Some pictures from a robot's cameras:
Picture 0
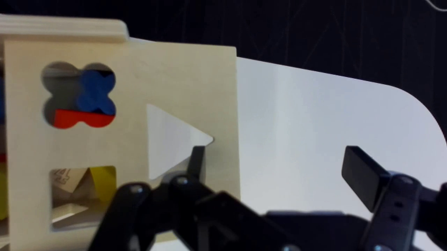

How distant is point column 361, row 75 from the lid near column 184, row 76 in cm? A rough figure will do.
Approx. 137 centimeters
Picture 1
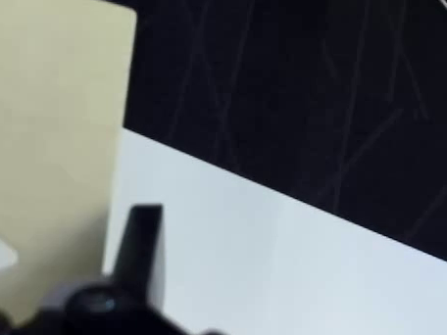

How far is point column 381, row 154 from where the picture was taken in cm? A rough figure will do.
Approx. 128 centimeters
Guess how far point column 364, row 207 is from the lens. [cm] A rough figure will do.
Approx. 124 centimeters
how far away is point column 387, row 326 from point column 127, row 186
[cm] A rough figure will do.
Approx. 13 centimeters
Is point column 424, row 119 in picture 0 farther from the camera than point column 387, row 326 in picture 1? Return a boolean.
True
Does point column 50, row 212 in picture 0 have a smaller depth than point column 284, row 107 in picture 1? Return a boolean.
True
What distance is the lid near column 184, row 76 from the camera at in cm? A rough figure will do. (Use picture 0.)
Approx. 16 centimeters
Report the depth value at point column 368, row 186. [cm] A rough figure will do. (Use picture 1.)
Approx. 125 centimeters
